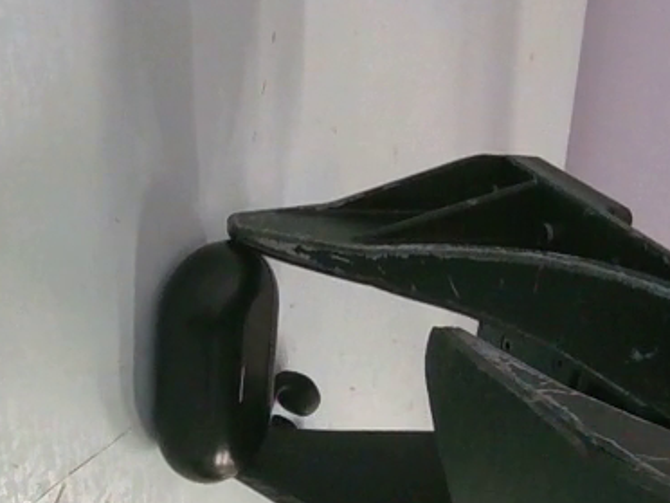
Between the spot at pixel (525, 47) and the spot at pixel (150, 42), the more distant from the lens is the spot at pixel (525, 47).
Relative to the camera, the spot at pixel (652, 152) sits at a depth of 847 mm.
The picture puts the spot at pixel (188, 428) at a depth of 200 mm.
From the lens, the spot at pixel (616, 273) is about 157 mm away.
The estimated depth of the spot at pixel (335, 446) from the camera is 232 mm.
